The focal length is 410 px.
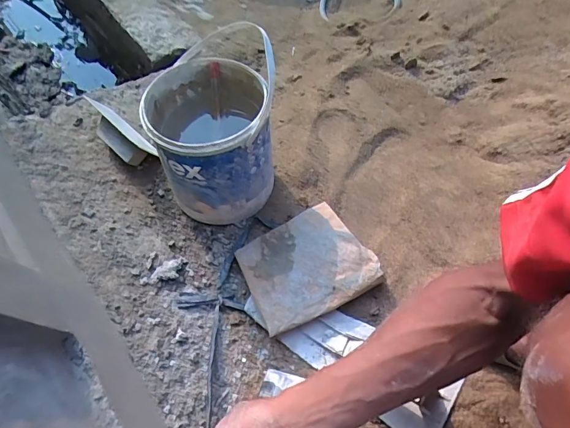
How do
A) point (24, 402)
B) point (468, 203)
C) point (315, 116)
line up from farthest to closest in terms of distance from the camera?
point (315, 116), point (468, 203), point (24, 402)

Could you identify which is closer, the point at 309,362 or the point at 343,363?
the point at 343,363

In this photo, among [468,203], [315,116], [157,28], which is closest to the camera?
[468,203]

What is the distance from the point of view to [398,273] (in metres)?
0.595

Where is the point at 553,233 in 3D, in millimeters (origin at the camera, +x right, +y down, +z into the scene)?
(170, 13, 258)

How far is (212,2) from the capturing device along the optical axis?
111.0 cm

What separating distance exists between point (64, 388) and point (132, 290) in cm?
23.4

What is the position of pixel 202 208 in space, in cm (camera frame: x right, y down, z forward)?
(-12.7, -0.9, 63.2)

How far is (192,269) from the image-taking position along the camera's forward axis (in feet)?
2.126

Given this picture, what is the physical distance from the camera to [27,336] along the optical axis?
37.6cm

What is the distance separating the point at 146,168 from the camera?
732 millimetres

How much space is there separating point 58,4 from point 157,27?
88.6cm

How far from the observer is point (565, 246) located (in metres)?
0.249

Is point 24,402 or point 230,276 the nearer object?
point 24,402

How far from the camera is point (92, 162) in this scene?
2.384ft

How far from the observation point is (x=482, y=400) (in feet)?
1.634

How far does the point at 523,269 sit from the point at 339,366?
0.609ft

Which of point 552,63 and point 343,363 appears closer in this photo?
point 343,363

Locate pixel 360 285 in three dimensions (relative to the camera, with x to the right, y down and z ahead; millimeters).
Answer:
(103, 97, 554)

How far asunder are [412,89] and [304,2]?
49.7 cm

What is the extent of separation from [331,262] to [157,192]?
334 millimetres

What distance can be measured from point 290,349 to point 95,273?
0.320 m

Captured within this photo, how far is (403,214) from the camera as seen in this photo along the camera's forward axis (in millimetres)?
647
